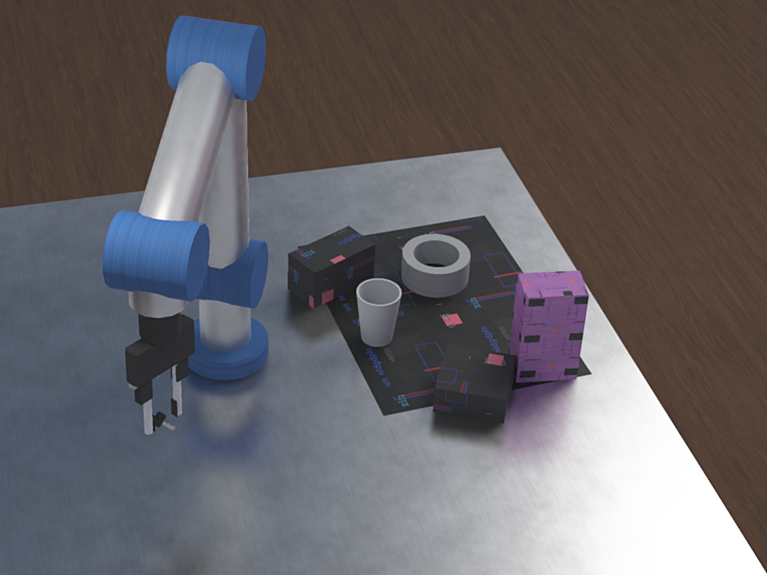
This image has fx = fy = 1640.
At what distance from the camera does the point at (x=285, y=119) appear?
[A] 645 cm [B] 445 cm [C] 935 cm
[B] 445 cm
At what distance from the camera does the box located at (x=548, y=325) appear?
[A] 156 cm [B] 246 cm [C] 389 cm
[B] 246 cm
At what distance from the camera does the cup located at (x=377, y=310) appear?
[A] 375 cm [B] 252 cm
[B] 252 cm
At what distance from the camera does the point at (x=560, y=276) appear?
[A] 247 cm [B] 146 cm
[A] 247 cm
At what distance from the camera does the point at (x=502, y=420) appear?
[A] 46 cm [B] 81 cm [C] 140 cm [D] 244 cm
[D] 244 cm
